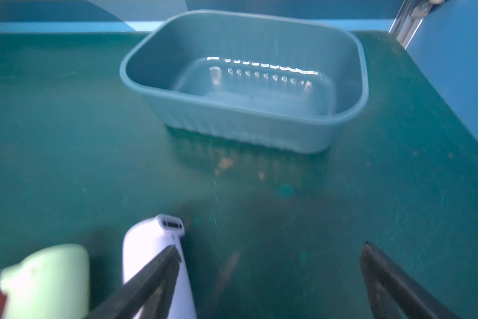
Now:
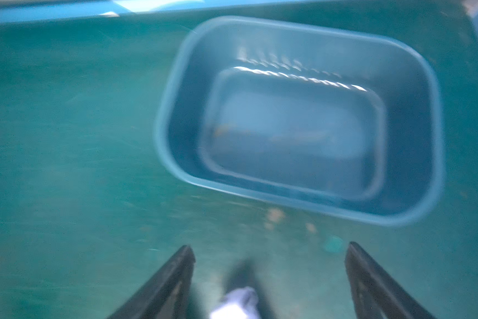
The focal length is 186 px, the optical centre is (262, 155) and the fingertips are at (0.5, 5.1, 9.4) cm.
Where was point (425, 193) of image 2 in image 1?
[356, 103]
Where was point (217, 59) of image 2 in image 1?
[190, 45]
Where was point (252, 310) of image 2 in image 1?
[173, 235]
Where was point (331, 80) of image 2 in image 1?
[289, 67]
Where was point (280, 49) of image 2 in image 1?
[243, 37]
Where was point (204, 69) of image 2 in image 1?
[179, 49]
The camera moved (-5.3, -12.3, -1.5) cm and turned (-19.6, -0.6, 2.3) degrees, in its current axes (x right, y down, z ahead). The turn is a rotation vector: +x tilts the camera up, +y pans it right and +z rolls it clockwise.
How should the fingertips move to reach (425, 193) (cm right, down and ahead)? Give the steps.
In image 1: (356, 103)
Lens distortion: small
With the camera's turn undone = (356, 103) rotated by (19.6, 0.6, -2.3) degrees = (372, 18)
Parallax in y = 18 − 193 = -175 px
Pixels from centre = 18 − 155 = -137 px
Depth = (focal length × move down − pixels from centre × move ahead) ÷ parallax = (186 × (-12.3) − (-137) × (-1.5)) ÷ (-175) = (-2287.8 − 205.5) ÷ (-175) = -2493.3 ÷ (-175) = 14.2 cm
Right of the camera ≈ 12.5 cm
Down from the camera ≈ 2.7 cm
Offset = (right, down, depth) − fingertips = (12.5, 2.7, 14.2) − (0.5, 5.1, 9.4) = (12.0, -2.4, 4.8) cm
Between the fingers? no
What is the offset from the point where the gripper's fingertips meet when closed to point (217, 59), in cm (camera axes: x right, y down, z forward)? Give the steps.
In image 1: (190, 45)
Lens distortion: small
With the camera's turn undone = (190, 45) rotated by (19.6, 0.6, -2.3) degrees = (161, -63)
Parallax in y = -63 − 59 = -122 px
Pixels from centre = -63 − 155 = -218 px
Depth = (focal length × move down − pixels from centre × move ahead) ÷ parallax = (186 × (-12.3) − (-218) × (-1.5)) ÷ (-122) = (-2287.8 − 327) ÷ (-122) = -2614.8 ÷ (-122) = 21.4 cm
Right of the camera ≈ -5.2 cm
Down from the camera ≈ -10.3 cm
Offset = (right, down, depth) − fingertips = (-5.2, -10.3, 21.4) − (0.5, 5.1, 9.4) = (-5.7, -15.4, 12.0) cm
Between the fingers? no
